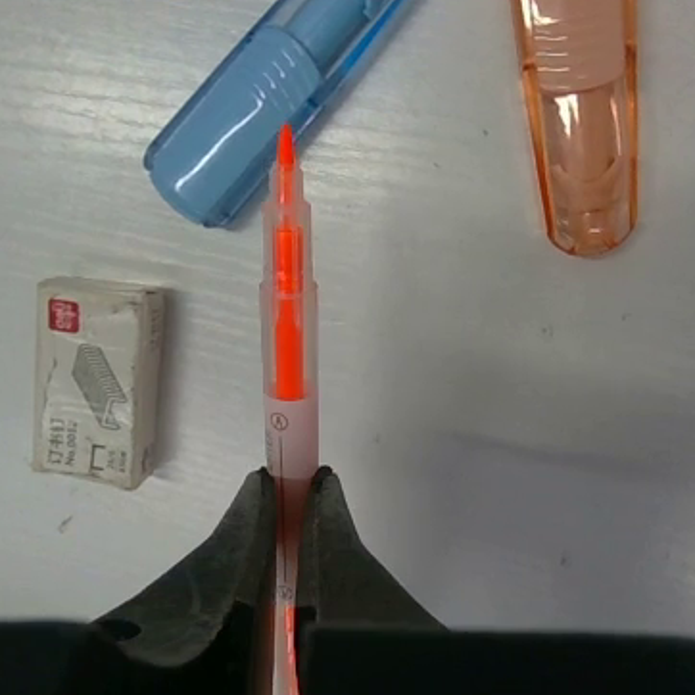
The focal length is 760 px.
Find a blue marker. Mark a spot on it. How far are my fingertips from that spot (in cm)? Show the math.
Where the fingertips would meet: pixel (294, 492), depth ≈ 14.9 cm
Blue marker: pixel (206, 162), depth ≈ 18.2 cm
Ahead = object depth − fingertip depth = 18.2 − 14.9 = 3.3 cm
Right of the fingertips ≈ -2.3 cm
Down from the fingertips ≈ -7.5 cm
Straight-line distance = √(ahead² + right² + down²) = √(3.3² + (-2.3)² + (-7.5)²) = 8.5 cm
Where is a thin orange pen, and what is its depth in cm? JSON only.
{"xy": [288, 290], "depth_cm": 13.1}
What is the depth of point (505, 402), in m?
0.195
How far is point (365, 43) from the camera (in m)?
0.175
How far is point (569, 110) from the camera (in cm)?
16.7
